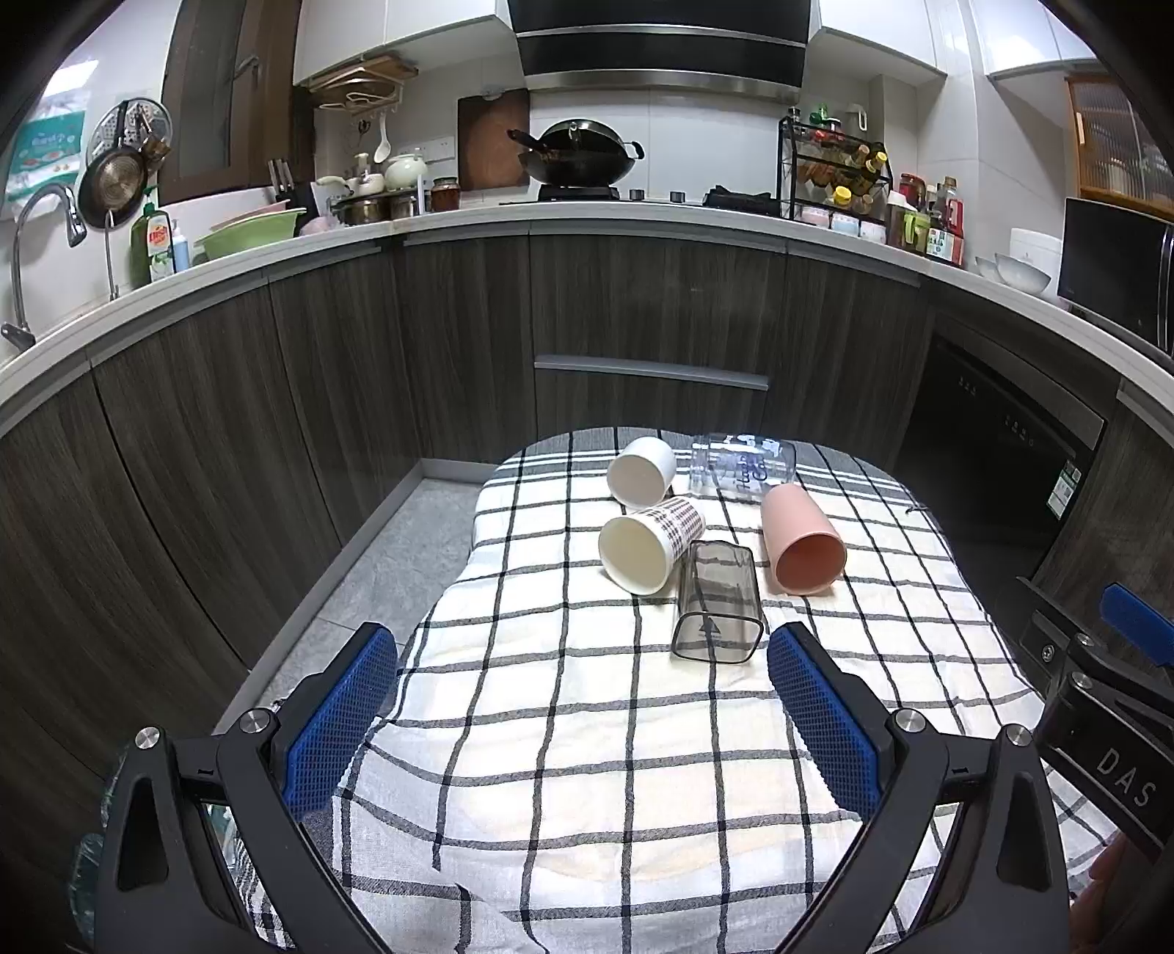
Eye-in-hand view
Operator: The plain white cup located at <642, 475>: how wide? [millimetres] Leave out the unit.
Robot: 65
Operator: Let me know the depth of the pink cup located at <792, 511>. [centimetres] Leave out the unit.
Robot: 39.9
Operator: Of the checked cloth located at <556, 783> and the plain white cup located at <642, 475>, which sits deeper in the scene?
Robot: plain white cup
